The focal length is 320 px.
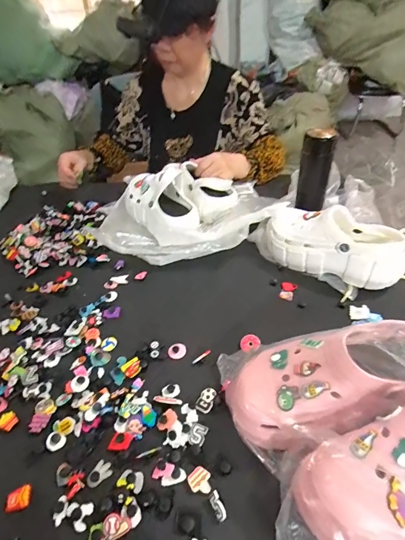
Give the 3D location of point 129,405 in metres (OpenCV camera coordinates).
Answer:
(-0.097, 0.181, 0.431)

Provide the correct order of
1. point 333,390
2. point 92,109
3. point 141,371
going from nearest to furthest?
point 333,390 → point 141,371 → point 92,109

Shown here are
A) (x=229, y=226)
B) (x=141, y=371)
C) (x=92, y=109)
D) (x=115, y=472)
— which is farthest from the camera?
(x=92, y=109)

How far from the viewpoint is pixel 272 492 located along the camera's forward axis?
34.4cm

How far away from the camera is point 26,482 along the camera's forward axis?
14.74 inches

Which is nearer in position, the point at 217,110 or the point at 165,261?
the point at 165,261

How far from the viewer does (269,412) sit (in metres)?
0.346

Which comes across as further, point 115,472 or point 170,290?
point 170,290

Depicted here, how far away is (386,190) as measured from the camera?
92.65 inches

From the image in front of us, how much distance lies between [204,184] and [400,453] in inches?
23.00

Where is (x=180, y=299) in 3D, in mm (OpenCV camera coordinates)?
(-39, 52, 564)

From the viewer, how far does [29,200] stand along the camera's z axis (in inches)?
36.14

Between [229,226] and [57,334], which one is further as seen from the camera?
[229,226]

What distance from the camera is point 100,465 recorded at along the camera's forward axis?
38.5 cm

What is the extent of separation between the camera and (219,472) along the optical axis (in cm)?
37.0

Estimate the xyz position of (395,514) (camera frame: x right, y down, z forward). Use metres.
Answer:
(0.158, 0.200, 0.262)

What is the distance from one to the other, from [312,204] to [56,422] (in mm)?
627

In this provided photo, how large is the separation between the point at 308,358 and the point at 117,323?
0.322 m

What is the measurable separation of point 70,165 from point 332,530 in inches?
34.45

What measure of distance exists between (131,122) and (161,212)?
0.492m

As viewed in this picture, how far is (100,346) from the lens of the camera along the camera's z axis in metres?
0.513

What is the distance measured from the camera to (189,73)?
895 millimetres

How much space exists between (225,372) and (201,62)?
824 millimetres
